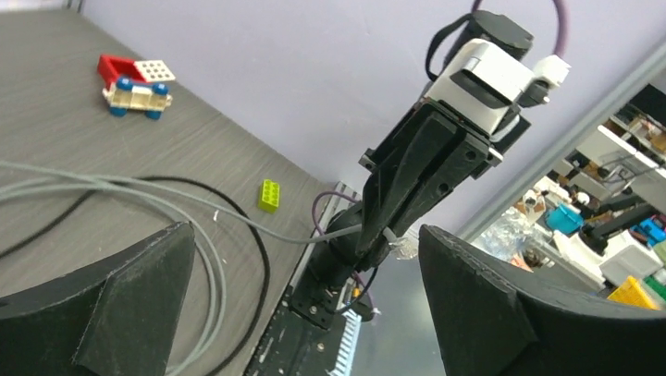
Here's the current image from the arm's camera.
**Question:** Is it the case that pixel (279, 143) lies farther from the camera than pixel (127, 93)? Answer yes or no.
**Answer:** yes

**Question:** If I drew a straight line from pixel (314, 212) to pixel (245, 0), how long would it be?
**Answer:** roughly 0.445 m

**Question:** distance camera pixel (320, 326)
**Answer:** roughly 0.577 m

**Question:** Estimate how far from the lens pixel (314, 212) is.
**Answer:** roughly 0.738 m

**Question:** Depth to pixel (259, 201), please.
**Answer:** roughly 0.703 m

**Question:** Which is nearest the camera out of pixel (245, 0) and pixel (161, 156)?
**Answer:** pixel (161, 156)

